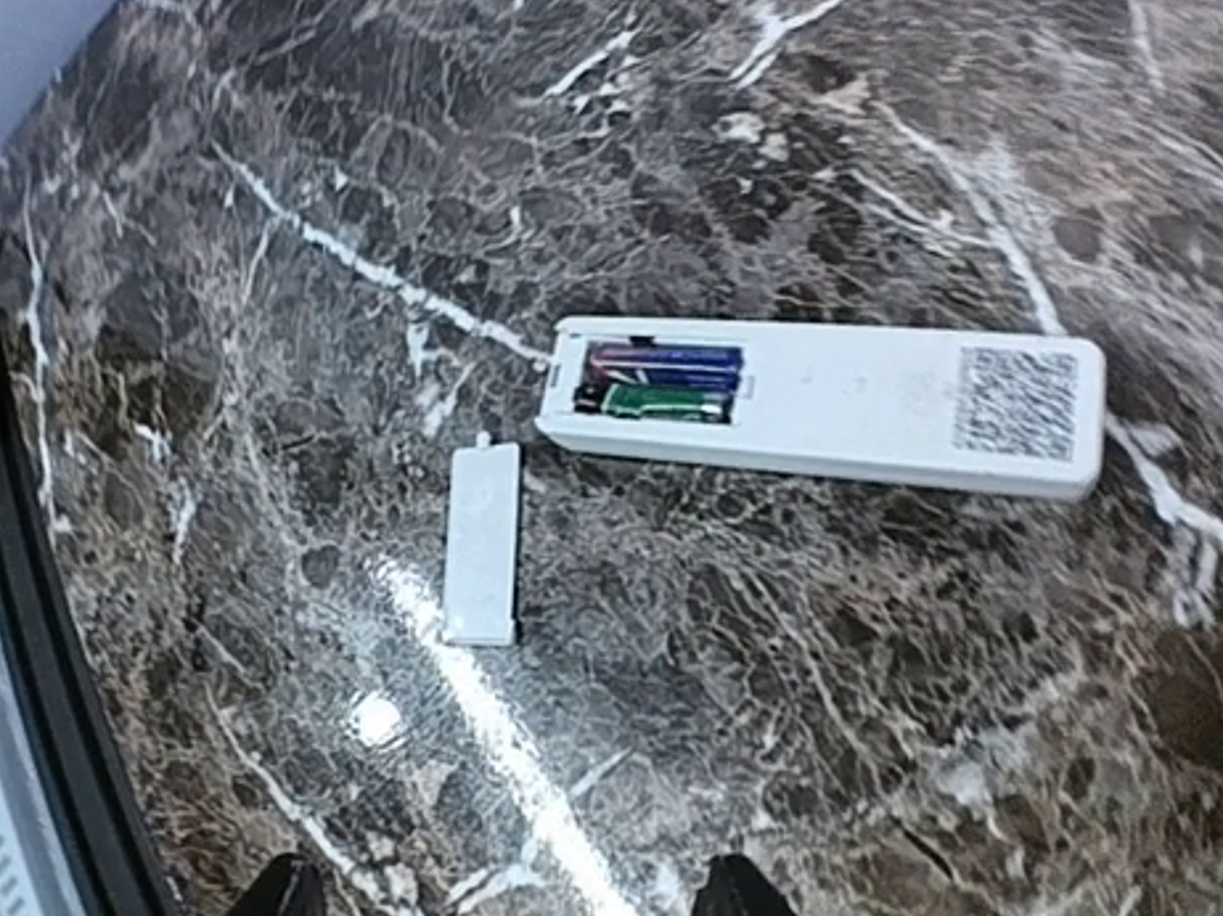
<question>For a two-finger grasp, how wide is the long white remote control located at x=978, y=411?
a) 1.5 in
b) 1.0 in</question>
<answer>a</answer>
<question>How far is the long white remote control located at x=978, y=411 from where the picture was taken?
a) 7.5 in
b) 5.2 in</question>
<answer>a</answer>
